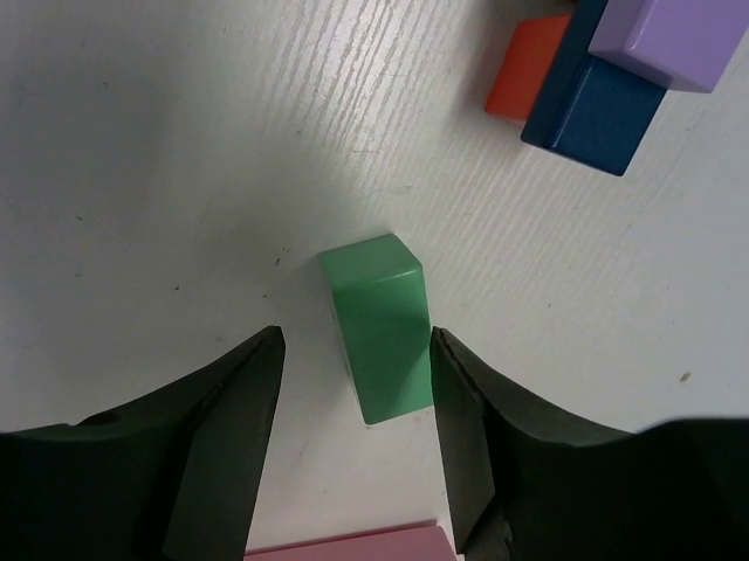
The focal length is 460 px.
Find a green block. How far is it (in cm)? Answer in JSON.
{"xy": [376, 277], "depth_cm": 14.3}
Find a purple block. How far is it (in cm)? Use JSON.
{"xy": [680, 43], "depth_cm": 10.0}
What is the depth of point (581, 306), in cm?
20.8
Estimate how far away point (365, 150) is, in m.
0.152
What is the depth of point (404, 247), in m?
0.157
